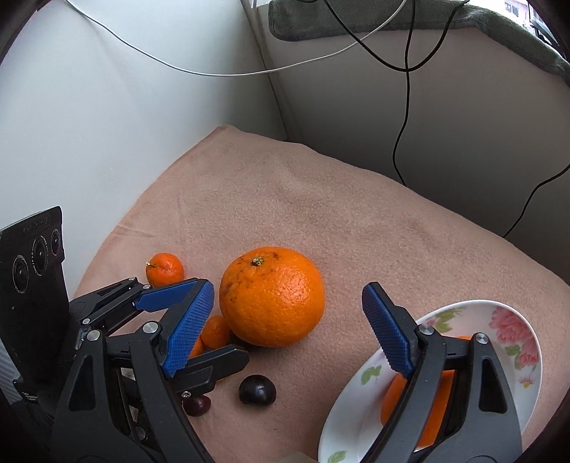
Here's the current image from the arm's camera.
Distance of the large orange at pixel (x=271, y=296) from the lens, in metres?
0.118 metres
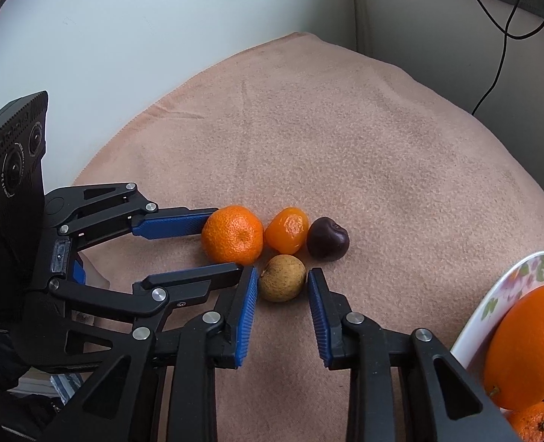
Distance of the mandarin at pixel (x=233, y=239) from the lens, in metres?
0.122 metres
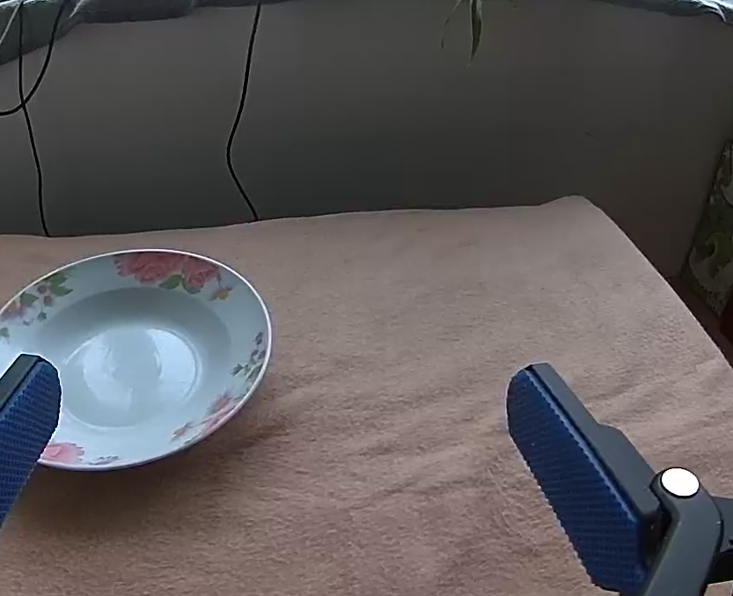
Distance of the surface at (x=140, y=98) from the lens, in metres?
0.472 metres
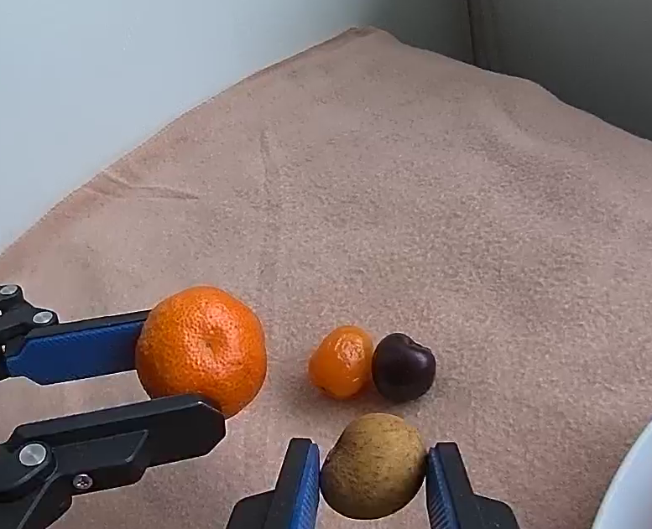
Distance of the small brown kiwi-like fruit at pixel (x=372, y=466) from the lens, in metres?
0.108 metres
